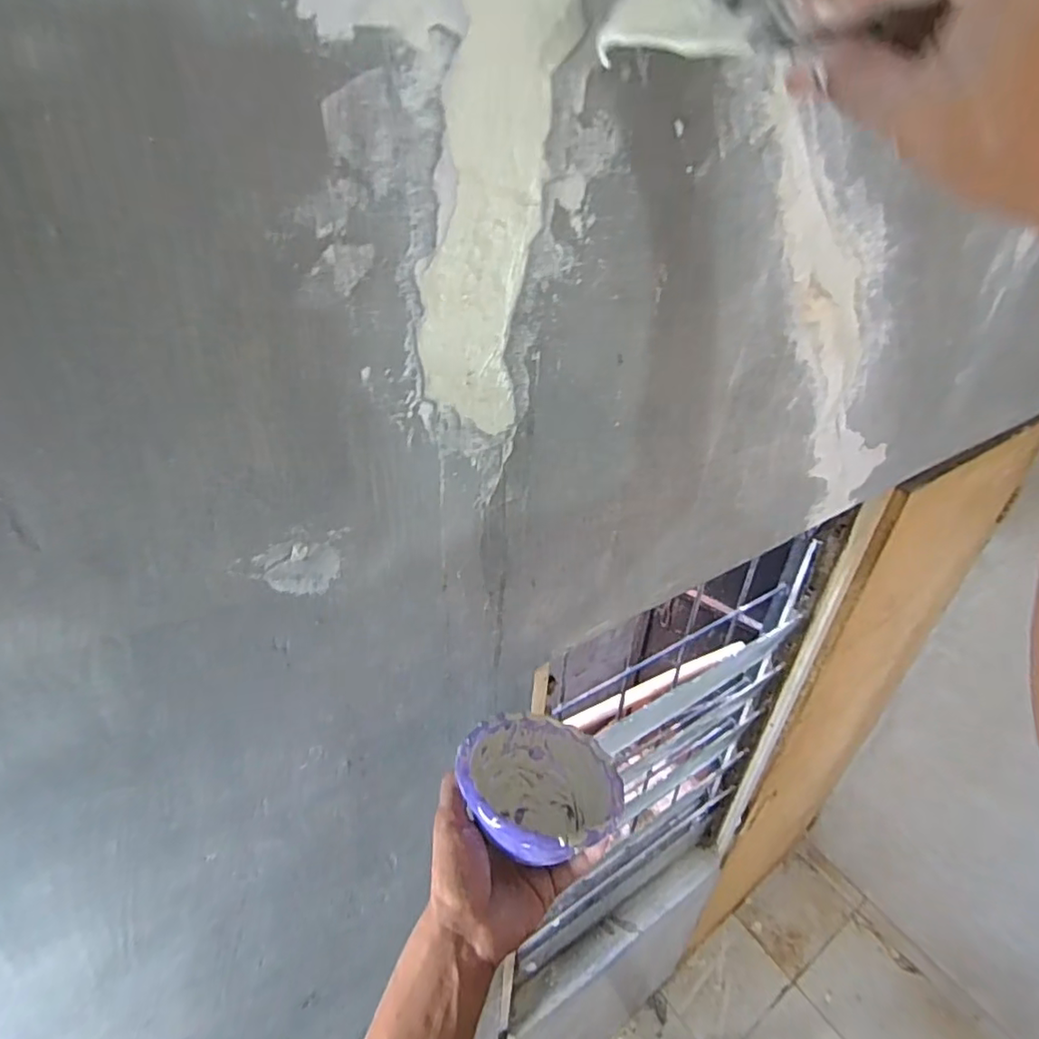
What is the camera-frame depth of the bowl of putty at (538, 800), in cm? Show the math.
Edge pixels: (456, 785), (622, 785)
Real size parallel to the image plane ≈ 13.2 cm
Size in the image = 622 - 456 = 166 px
Focal length ≈ 590 px
Distance from the camera = focal length · real size / size in the image = 590 · 13.2 / 166 = 46.9 cm
